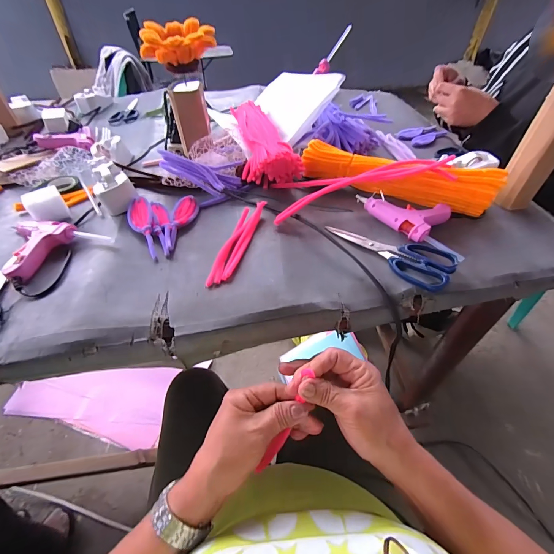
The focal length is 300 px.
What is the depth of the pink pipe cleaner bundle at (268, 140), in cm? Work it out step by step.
Opposite edges: (251, 101), (265, 187)
Physical size parallel to the image plane: about 16.8 cm
Size in pixels = sqrt((265 - 251)^2 + (187 - 101)^2) = 87 px
Distance = focal length * physical size / size in pixels = 300 * 16.8 / 87 = 57.9 cm
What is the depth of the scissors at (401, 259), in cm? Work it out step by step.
Opposite edges: (326, 227), (450, 277)
Physical size parallel to the image plane: about 17.9 cm
Size in pixels = sqrt((450 - 326)^2 + (277 - 227)^2) = 134 px
Distance = focal length * physical size / size in pixels = 300 * 17.9 / 134 = 40.1 cm
